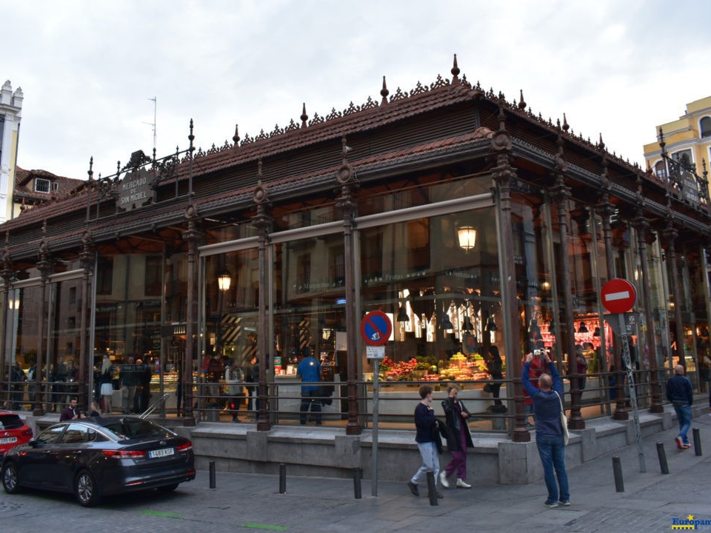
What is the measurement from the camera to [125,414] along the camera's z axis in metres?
19.4

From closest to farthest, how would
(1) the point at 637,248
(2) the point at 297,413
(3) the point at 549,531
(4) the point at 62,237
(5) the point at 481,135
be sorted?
(3) the point at 549,531 < (5) the point at 481,135 < (2) the point at 297,413 < (1) the point at 637,248 < (4) the point at 62,237

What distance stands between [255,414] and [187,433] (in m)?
1.87

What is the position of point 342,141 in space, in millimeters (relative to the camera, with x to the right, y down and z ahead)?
(-304, -2912, 14942)

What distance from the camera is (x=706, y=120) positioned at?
59.4m

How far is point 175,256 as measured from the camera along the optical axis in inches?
761

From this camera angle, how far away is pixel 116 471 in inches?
435

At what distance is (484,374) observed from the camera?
12.3m

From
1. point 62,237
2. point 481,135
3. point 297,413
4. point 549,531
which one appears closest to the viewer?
point 549,531

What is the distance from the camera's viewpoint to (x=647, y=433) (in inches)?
598

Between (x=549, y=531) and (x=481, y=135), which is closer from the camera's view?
(x=549, y=531)

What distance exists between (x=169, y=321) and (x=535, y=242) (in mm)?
11081

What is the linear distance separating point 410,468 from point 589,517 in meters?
4.14

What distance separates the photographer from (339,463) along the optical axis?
510 inches

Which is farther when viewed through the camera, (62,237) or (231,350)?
(62,237)

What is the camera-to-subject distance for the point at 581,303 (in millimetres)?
14746

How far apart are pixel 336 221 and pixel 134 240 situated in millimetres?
8071

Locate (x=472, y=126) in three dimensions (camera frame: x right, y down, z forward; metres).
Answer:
(2.39, -2.87, 13.17)

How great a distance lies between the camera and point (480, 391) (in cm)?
1221

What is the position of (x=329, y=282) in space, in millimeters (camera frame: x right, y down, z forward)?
(-595, 369, 14874)

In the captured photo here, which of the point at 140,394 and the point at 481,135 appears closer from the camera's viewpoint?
the point at 481,135

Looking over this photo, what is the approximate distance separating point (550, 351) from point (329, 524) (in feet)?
20.1

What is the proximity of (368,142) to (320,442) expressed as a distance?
6.73m
